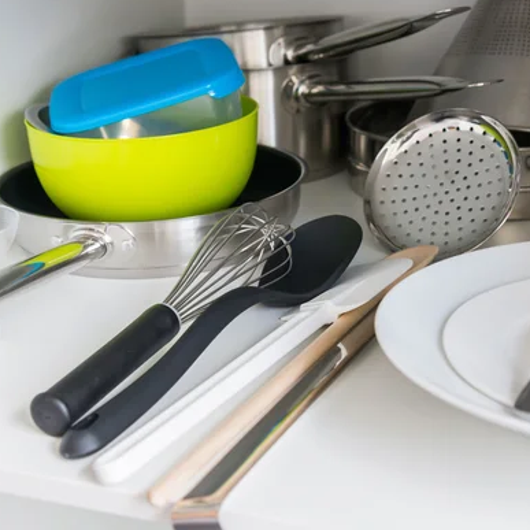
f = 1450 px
what is distance of the wooden handled utensil near (271,408) to the camera
[m]
0.917 meters
When you look at this photo, can you tell me which of the two, the whisk with black handle near (165,318) or the second metal pot near (310,78), is positioned farther away from the camera that took it?
the second metal pot
Which is the far one, the stainless steel pot near (107,236) or the white handled utensil near (243,373)?
the stainless steel pot
